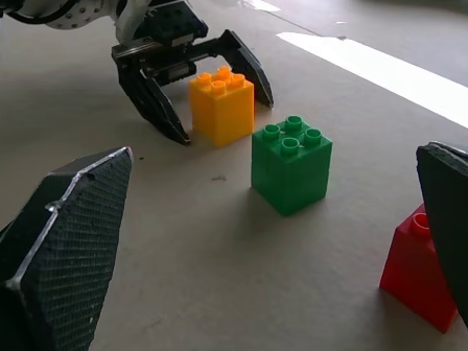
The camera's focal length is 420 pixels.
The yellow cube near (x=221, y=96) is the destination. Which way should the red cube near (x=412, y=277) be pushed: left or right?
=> Left
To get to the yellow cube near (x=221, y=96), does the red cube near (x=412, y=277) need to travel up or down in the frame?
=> Up
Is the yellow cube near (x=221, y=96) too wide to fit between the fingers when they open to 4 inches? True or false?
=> False
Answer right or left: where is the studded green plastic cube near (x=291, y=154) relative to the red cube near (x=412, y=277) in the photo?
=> Left
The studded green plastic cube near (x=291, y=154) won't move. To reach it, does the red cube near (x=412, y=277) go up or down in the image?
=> Up
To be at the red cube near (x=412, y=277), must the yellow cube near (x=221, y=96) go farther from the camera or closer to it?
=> Closer
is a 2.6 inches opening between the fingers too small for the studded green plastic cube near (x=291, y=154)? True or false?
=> False
